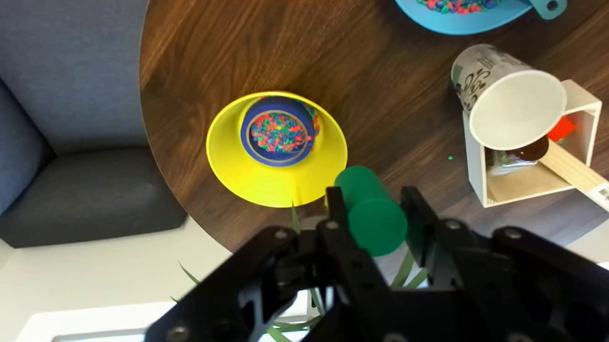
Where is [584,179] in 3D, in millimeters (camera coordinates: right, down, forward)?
(350, 9, 440)

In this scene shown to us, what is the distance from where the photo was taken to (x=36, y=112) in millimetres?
1200

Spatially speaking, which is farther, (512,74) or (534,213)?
(534,213)

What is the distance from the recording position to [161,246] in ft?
4.421

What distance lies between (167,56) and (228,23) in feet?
0.292

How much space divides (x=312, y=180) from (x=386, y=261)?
0.967 feet

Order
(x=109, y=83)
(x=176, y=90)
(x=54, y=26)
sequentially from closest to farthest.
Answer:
(x=176, y=90)
(x=54, y=26)
(x=109, y=83)

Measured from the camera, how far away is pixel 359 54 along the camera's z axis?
42.1 cm

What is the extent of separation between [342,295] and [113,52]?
47.29 inches

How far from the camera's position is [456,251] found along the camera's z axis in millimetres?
103

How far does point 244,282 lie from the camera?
0.095 metres

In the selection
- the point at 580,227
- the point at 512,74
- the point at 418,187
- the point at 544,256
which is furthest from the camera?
the point at 580,227

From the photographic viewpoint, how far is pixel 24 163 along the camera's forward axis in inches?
47.19

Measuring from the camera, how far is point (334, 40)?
41.0 centimetres

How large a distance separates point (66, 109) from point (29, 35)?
249mm

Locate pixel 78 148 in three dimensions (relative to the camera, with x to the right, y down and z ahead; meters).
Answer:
(-0.850, -0.088, 1.302)

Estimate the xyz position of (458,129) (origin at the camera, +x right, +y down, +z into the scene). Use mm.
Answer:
(211, -59, 485)

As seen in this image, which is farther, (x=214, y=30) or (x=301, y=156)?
(x=301, y=156)

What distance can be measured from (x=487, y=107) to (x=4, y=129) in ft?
4.607

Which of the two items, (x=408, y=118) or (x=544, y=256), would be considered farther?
(x=408, y=118)

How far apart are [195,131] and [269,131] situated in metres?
0.107

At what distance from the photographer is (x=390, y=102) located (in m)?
0.459

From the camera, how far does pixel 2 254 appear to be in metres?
1.367
